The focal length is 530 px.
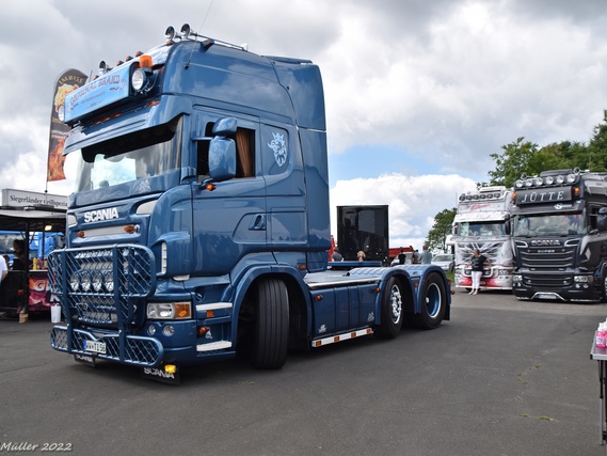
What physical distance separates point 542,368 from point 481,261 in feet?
40.7

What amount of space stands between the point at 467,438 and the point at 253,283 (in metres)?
3.08

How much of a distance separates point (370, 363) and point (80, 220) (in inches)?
165

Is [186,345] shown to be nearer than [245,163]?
Yes

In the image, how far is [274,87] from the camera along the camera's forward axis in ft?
23.5

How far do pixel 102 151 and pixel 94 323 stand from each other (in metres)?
2.12

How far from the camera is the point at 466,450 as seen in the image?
3.99 meters

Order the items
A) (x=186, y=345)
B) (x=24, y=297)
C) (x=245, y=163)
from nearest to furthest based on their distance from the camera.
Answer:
(x=186, y=345) < (x=245, y=163) < (x=24, y=297)

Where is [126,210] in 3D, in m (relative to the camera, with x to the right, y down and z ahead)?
(-1.99, -0.19, 5.91)

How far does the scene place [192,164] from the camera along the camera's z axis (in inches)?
231

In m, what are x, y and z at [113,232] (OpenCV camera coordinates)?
(-2.20, 0.05, 6.07)

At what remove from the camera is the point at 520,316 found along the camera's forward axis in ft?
40.0

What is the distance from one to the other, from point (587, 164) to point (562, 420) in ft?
146

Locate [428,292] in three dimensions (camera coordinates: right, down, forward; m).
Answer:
(2.44, 1.25, 10.39)

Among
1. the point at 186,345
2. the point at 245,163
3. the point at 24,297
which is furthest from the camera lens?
the point at 24,297

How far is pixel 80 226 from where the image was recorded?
654cm

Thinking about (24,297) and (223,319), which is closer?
(223,319)

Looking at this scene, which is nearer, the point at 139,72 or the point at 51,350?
the point at 139,72

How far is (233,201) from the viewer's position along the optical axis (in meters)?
6.21

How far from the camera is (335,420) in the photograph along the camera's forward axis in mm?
4685

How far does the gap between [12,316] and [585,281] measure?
15336 millimetres

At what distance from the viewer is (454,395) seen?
215 inches

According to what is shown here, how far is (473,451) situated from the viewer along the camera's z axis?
3.97 m
